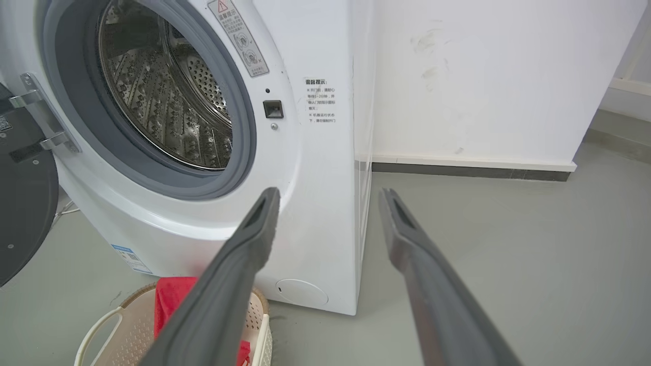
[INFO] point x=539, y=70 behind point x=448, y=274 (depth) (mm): 617
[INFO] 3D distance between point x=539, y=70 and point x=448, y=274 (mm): 913
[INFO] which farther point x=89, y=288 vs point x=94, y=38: point x=89, y=288
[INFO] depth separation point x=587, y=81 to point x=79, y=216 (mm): 270
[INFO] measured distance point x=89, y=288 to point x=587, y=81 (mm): 1534
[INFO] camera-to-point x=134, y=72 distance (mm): 532
